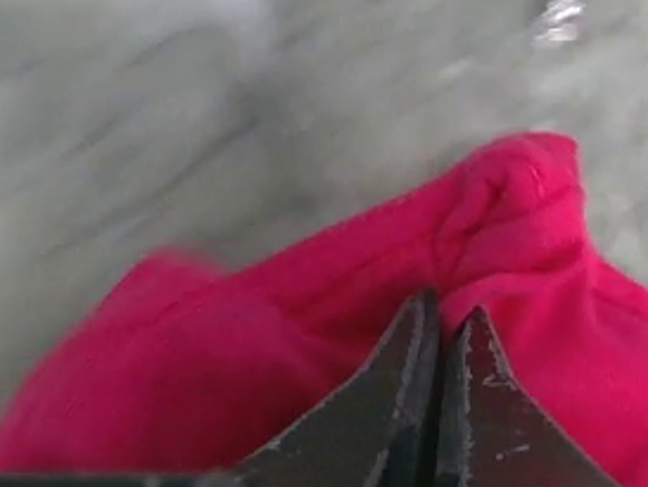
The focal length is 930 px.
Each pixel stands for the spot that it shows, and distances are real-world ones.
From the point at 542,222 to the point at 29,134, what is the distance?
8.2 centimetres

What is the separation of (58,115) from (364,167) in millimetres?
48

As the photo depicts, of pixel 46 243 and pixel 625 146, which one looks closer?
pixel 46 243

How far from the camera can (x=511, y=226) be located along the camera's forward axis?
0.16m

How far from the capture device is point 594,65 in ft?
0.56

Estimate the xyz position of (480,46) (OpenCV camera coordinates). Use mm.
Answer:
(28, -35, 164)

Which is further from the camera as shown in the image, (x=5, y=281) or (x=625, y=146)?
(x=625, y=146)

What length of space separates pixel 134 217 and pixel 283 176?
0.02 meters

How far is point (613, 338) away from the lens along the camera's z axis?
16.7cm

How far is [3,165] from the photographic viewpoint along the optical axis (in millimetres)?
139

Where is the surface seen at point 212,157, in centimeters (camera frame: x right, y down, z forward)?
(-1.7, -1.3, 14.9)

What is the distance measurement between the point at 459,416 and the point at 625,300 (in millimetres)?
85

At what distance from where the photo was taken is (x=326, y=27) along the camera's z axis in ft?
0.51

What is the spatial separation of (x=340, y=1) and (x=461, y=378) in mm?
75

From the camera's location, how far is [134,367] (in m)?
0.14

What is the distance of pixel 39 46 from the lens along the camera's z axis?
0.462 feet

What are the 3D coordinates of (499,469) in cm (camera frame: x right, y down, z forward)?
(1.6, 2.0, 8.1)

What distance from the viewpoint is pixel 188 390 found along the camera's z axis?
143 mm

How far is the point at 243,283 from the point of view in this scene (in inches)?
5.82

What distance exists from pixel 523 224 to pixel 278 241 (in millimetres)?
41

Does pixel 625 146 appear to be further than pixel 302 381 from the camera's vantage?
Yes
